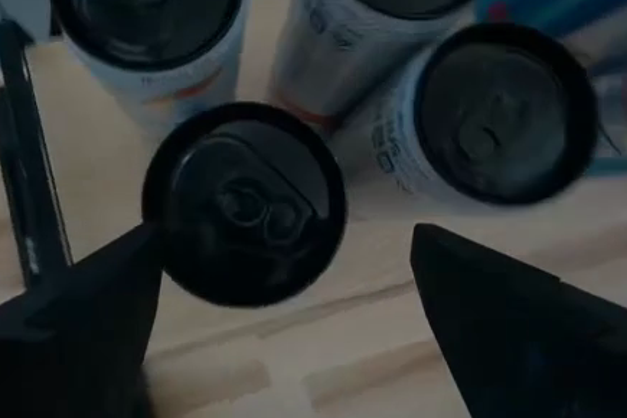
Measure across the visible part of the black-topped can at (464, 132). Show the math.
Real size ≈ 5.1 cm
Edges: (457, 34), (470, 208)
Apparent size = √((470 - 457)² + (208 - 34)²) = 174 px
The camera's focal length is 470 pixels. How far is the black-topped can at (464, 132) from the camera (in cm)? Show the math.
Depth = focal length · real size / apparent size = 470 · 5.1 / 174 = 13.8 cm
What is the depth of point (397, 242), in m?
0.429
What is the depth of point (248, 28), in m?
0.291
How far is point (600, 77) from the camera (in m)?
0.184
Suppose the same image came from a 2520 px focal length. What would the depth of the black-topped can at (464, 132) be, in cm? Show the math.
Depth = focal length · real size / apparent size = 2520 · 5.1 / 174 = 73.9 cm
